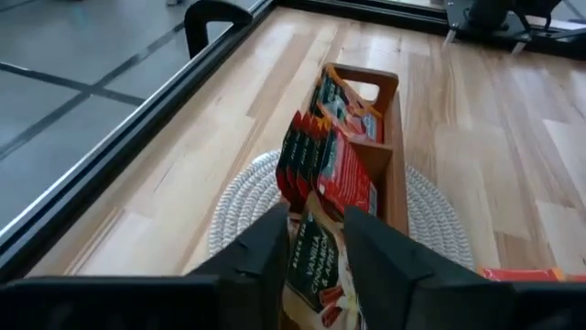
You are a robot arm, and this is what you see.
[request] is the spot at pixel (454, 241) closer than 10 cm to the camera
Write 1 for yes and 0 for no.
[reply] 0
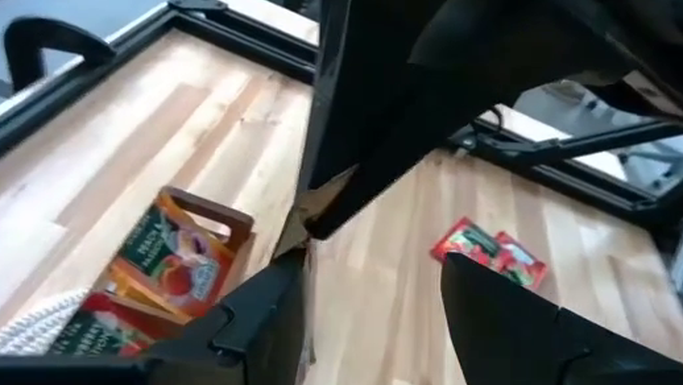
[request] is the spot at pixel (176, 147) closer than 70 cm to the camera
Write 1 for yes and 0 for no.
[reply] 1
